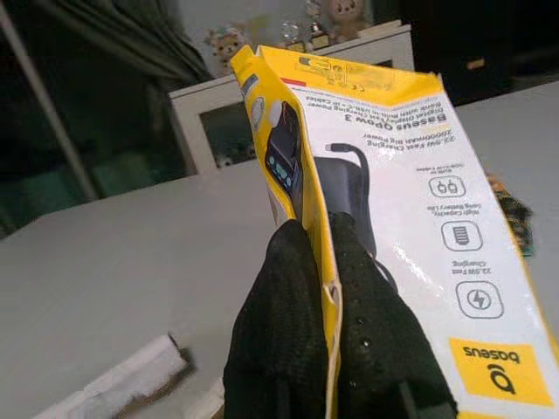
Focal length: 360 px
Query: How far into the scene is the point at (350,256), counting from the camera in centimeters? Answer in JSON.
Result: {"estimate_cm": 7.1}
Query: How far does the camera sit from the point at (414,106) in centimeters? Answer in JSON.
Result: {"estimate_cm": 16.6}
Query: distance from camera to the point at (431,142) in centimeters? Answer in JSON.
Result: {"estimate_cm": 15.0}
Query: What is the distance between the camera and the point at (538,338) in centimeters? Answer in JSON.
Result: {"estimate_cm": 9.3}
Query: Roughly how far is the point at (414,106) from the point at (431,142) in the actual scene in centimeters? Answer in JSON.
Result: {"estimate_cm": 2.6}
Query: What's the distance to the point at (387,230) from the camera position in centimeters? Answer in JSON.
Result: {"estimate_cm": 12.8}
Query: Is the point at (314,26) nearer the camera than the point at (488,214), or is it the reverse? Answer in JSON.
Result: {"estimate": "point at (488,214)"}
Query: Give the 3D distance separating the point at (488,214) and the point at (538,338). Give it in centimeters. Answer in JSON.
Result: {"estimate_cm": 4.2}
